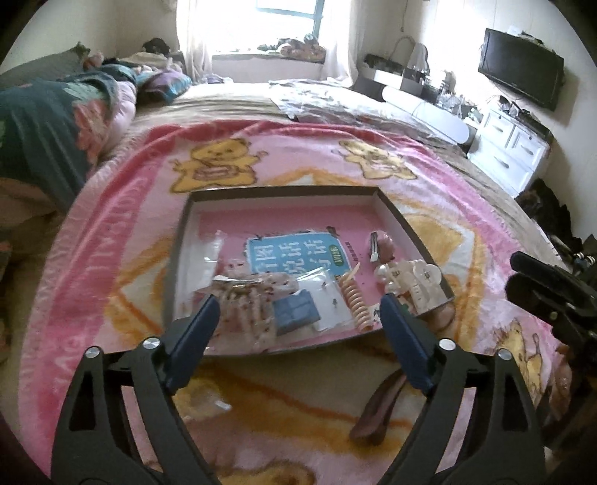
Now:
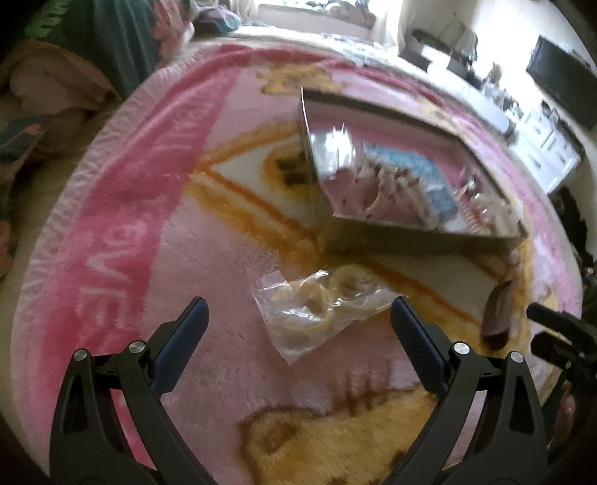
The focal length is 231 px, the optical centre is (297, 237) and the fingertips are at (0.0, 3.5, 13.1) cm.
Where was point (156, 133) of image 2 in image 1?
[88, 252]
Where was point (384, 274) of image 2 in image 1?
[234, 382]
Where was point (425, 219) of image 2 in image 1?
[257, 341]
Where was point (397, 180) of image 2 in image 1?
[236, 302]
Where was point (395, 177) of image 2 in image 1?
[234, 299]
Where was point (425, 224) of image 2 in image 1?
[255, 348]
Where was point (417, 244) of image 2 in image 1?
[262, 358]
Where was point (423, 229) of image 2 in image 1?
[252, 354]
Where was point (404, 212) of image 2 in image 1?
[239, 335]
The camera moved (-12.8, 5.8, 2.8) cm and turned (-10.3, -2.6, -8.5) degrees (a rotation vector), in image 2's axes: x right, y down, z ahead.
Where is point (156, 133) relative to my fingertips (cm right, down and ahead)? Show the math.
In image 1: (88, 252)
Lens distortion: too large to triangulate
Depth ≈ 22.0 cm
Right of the camera ≈ -17.2 cm
Down from the camera ≈ -12.7 cm
Offset = (right, down, depth) - fingertips = (-17.2, -12.7, 22.0) - (0.0, 3.5, 13.1) = (-17.2, -16.2, 8.9) cm
Would closing now pinch that exact spot? no
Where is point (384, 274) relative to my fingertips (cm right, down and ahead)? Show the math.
In image 1: (234, 382)
Lens distortion: too large to triangulate
Depth ≈ 16.3 cm
Right of the camera ≈ 6.5 cm
Down from the camera ≈ 2.7 cm
Offset = (right, down, depth) - fingertips = (6.5, 2.7, 16.3) - (0.0, 3.5, 13.1) = (6.5, -0.8, 3.2) cm
Would closing now pinch that exact spot? no
